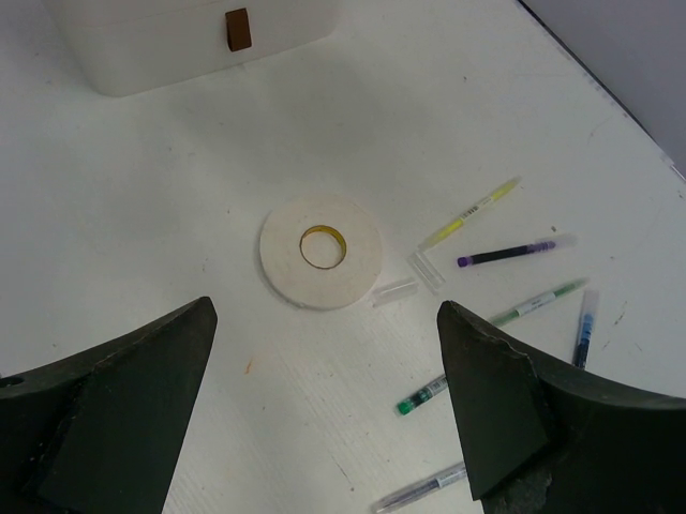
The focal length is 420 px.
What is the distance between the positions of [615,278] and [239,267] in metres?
0.39

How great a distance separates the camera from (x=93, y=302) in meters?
0.32

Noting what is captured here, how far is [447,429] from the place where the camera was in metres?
0.35

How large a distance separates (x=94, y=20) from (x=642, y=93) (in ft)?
2.07

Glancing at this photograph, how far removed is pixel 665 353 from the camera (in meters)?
0.42

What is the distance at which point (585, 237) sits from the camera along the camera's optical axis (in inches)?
17.88

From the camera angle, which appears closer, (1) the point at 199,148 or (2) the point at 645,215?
(1) the point at 199,148

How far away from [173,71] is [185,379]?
0.37 m

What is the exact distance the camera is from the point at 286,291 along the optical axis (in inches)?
13.98

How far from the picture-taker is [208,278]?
347mm

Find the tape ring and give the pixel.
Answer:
[322,248]

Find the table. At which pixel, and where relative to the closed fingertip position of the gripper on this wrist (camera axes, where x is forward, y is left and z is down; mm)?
[160,214], offset (208, 150, -58)

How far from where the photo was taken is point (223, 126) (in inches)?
15.82

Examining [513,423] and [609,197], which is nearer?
[513,423]

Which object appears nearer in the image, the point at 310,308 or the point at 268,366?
the point at 268,366

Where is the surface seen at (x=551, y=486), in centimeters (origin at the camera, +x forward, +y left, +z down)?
(7.2, -3.6, 3.9)

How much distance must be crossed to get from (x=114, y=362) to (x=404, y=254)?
328mm

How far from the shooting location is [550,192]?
1.528 feet

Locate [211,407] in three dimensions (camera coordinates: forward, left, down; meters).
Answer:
(0.313, 0.099, 0.108)
